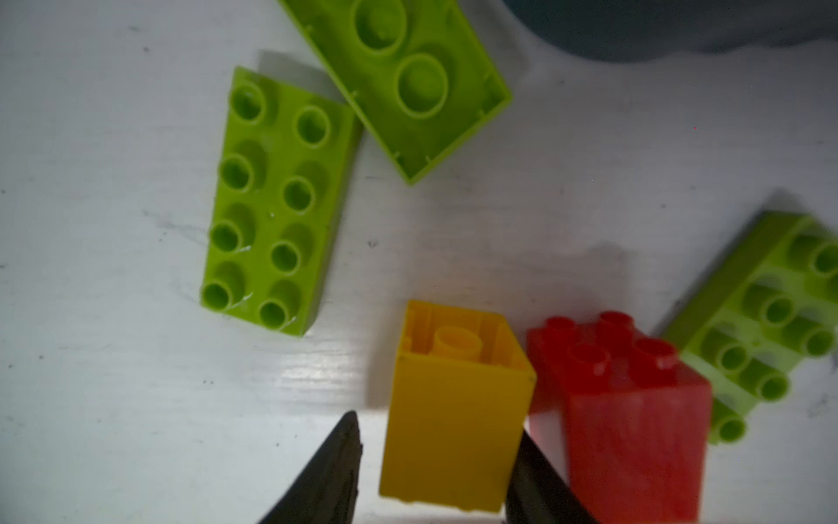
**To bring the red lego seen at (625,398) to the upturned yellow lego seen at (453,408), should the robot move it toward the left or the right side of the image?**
left

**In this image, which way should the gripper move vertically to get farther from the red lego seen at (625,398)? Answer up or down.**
down

